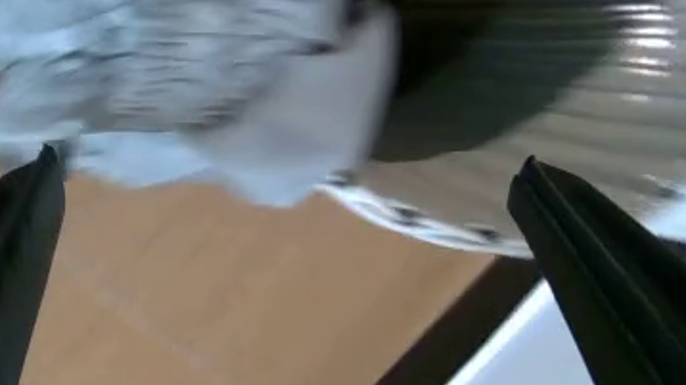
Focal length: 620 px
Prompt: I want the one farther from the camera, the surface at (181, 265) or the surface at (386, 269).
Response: the surface at (386, 269)

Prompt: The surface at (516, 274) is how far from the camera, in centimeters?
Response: 96.1 centimetres or so.

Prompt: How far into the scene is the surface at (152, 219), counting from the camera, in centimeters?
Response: That's 66.2 centimetres.

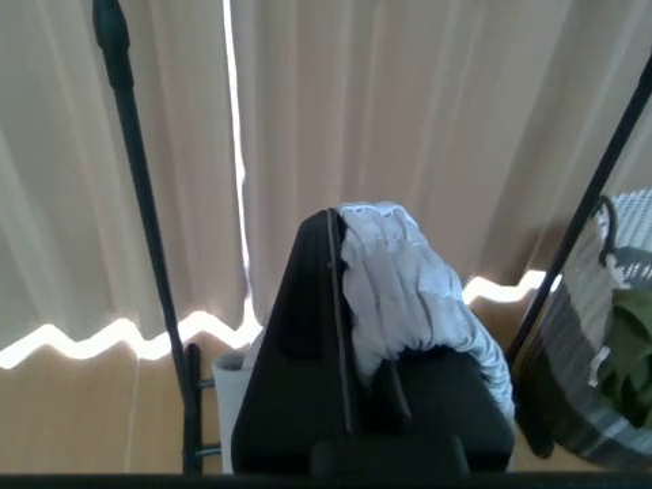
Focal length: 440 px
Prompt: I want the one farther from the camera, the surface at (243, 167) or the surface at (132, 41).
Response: the surface at (243, 167)

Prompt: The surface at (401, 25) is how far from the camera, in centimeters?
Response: 76.8 centimetres or so.

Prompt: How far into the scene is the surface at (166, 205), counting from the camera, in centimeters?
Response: That's 91.2 centimetres.

